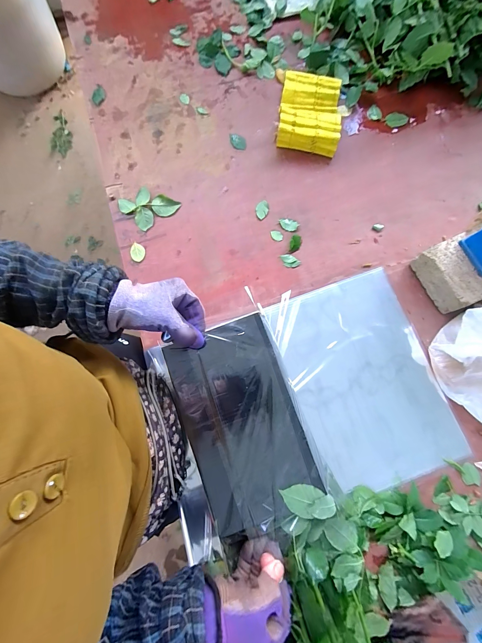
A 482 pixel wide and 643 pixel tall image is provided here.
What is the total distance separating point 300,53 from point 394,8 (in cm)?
18.5

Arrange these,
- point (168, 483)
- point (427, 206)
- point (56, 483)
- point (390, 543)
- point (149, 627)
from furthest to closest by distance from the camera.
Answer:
point (427, 206) → point (390, 543) → point (168, 483) → point (149, 627) → point (56, 483)

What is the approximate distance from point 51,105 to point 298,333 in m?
1.857

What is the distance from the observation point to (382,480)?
0.412m

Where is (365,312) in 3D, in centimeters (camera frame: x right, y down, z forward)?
(21.5, -1.6, 47.5)

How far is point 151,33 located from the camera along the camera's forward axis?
58.0 cm

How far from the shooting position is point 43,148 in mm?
1424

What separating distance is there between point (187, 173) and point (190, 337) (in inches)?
14.14

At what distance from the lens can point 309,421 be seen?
435 millimetres

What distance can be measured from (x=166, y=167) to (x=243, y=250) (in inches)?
8.77

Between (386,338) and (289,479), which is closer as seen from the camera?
(289,479)

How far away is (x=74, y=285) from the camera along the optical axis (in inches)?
11.35

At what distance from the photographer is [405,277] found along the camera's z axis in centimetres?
48.7

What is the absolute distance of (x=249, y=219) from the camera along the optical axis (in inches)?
20.03

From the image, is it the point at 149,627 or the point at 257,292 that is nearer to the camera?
the point at 149,627

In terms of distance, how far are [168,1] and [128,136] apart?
360 millimetres

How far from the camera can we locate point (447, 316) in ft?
1.519

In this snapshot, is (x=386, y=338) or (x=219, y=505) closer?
(x=219, y=505)

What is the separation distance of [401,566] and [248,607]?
26.6 centimetres

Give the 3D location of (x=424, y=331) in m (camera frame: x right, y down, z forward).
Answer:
(0.312, 0.017, 0.468)

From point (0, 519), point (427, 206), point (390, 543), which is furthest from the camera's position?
point (427, 206)

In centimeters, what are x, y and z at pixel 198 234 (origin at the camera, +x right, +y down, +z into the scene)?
(-7.9, -16.0, 50.7)

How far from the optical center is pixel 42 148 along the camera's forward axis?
142.2cm
